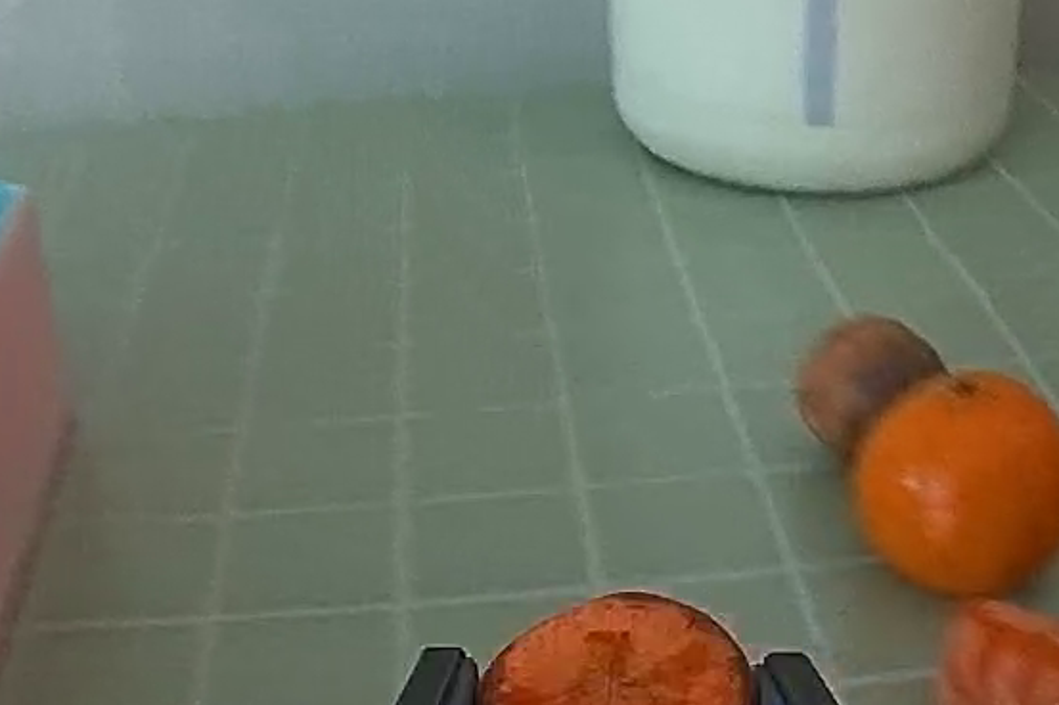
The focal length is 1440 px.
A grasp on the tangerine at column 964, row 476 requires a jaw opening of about 41 millimetres.
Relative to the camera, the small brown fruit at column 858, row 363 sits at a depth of 283 millimetres.
